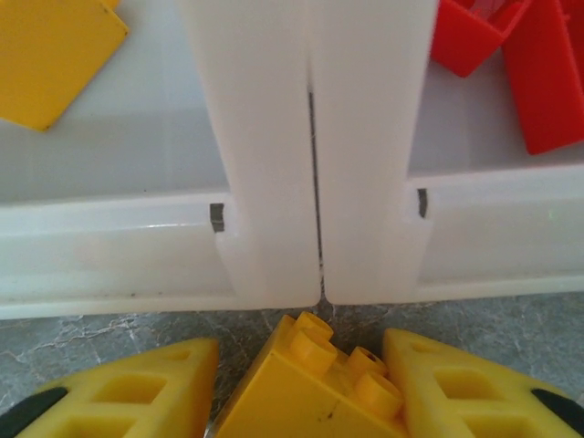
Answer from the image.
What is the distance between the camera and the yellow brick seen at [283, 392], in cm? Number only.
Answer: 6.8
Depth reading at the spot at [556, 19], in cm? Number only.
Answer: 6.9
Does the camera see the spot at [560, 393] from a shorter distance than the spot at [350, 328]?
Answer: yes
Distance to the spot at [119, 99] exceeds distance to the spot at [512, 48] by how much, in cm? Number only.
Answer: 2.0
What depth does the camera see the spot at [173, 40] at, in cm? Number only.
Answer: 10.0
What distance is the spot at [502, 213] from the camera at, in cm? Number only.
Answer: 5.0
